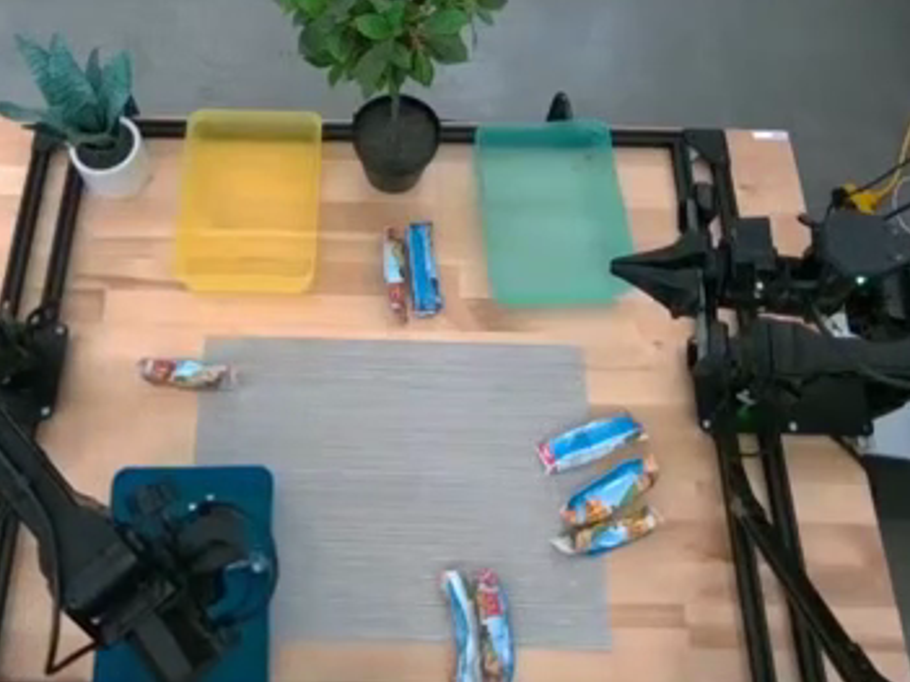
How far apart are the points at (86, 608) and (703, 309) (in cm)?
58.5
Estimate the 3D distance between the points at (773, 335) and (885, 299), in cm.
18.0
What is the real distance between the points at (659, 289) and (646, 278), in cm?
2.3
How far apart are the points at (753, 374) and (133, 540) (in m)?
0.681
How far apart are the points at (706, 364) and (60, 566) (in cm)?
56.3
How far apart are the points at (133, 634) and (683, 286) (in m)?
0.561
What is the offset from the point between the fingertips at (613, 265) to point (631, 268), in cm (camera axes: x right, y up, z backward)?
1.4, -0.2, 1.0
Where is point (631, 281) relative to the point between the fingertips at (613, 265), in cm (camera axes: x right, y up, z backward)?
1.7, -1.5, 0.1
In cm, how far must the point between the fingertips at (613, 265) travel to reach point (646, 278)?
3.3
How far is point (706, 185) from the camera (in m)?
0.788
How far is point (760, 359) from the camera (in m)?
0.918
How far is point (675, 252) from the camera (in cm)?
77.2
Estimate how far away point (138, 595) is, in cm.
66.8
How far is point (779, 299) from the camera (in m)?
0.754
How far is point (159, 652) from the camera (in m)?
0.655
